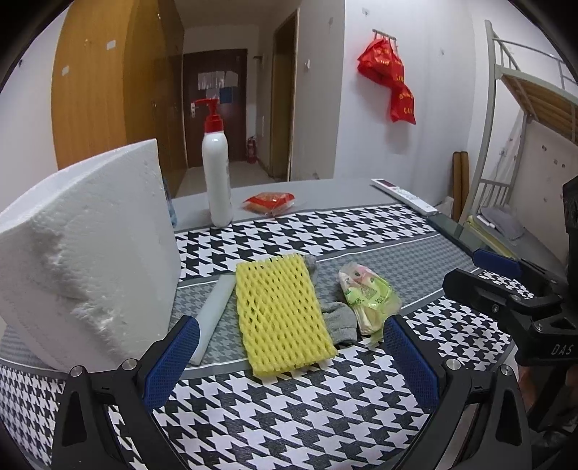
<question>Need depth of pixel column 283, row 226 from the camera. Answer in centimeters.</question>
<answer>approx. 34.5 centimeters</answer>
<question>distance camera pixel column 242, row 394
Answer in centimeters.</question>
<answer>approx. 14.3 centimeters</answer>
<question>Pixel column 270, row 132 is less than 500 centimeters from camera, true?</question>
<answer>yes</answer>
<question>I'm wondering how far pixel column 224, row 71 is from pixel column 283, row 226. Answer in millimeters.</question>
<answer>approx. 3698 millimeters</answer>
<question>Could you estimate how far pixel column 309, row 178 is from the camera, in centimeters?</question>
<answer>approx. 173.4 centimeters</answer>
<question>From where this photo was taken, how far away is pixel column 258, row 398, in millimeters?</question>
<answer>approx. 142 millimeters</answer>
